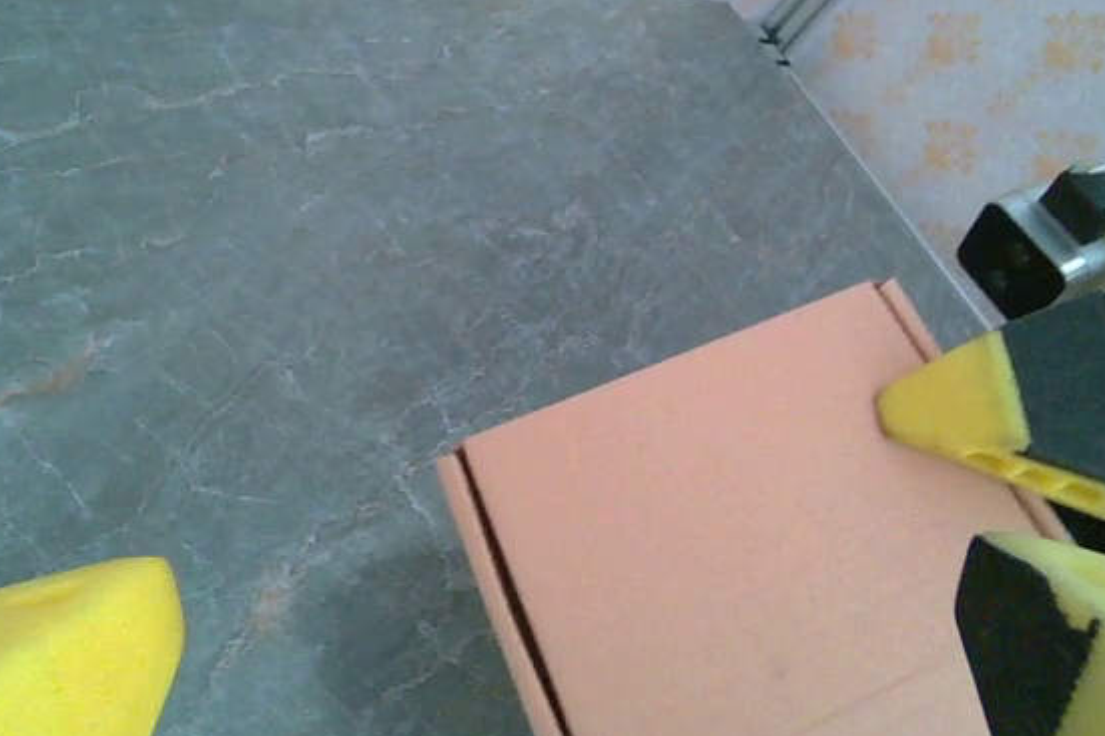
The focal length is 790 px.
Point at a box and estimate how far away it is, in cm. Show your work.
Location: (714, 564)
Opposite edges: (515, 682), (1011, 492)
Size in pixels = √((1011 - 515)² + (682 - 492)²) = 531 px
True size ≈ 15.0 cm
Distance = focal length × true size / size in pixels = 790 × 15.0 / 531 = 22.3 cm
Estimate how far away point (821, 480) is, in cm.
22.4
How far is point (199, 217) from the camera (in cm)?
31.3
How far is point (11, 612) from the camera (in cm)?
7.2
